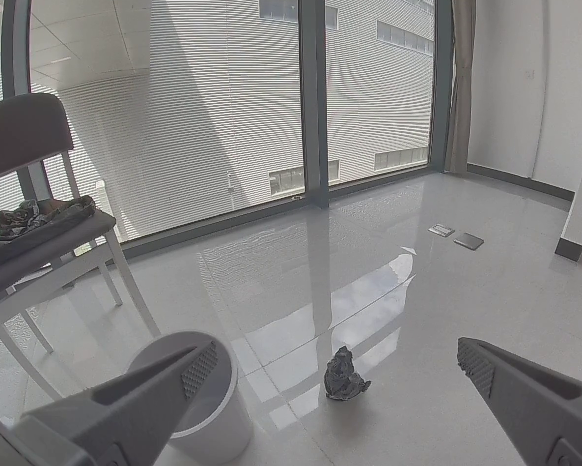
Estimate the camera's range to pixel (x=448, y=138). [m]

approx. 2.04 m

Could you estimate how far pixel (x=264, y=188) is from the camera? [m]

approx. 1.55 m

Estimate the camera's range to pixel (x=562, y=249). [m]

approx. 0.83 m

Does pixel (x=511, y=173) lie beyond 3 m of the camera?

no

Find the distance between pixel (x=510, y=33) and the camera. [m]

approx. 1.30 m

